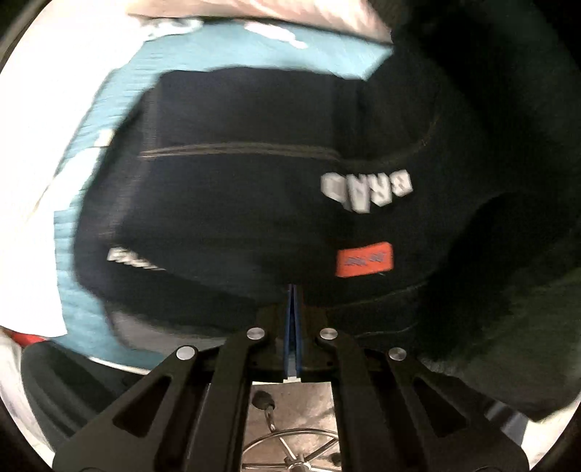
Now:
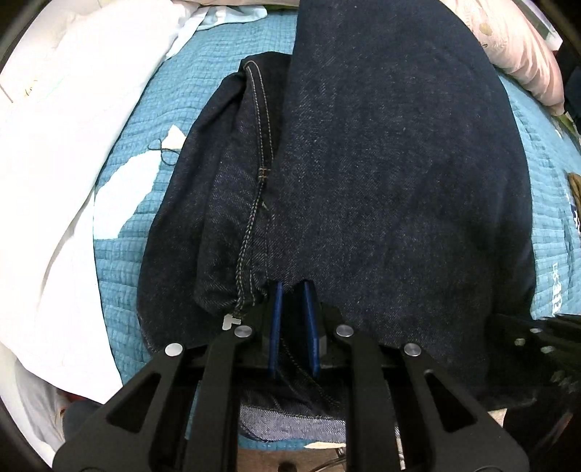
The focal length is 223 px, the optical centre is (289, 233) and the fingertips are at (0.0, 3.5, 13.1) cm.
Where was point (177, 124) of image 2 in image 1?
[111, 126]
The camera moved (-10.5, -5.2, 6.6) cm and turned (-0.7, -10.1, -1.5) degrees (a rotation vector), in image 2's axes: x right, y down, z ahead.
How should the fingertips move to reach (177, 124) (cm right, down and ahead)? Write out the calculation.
Same point in image 1: (111, 126)
Lens distortion: too large to triangulate
Estimated depth ~ 22.8 cm
Right of the camera ~ -13.9 cm
Down from the camera ~ -13.6 cm
Offset = (right, down, depth) - fingertips = (-13.9, -13.6, 22.8) - (0.0, 3.5, 13.1) = (-13.9, -17.1, 9.7) cm
Between the fingers? no
